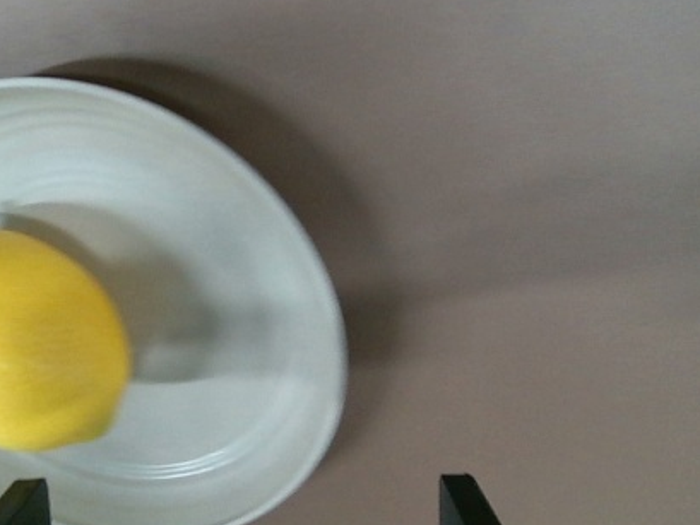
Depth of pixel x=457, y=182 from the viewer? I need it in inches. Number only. 8.7
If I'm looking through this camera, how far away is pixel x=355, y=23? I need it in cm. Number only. 20.2
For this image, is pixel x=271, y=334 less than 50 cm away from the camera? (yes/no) yes
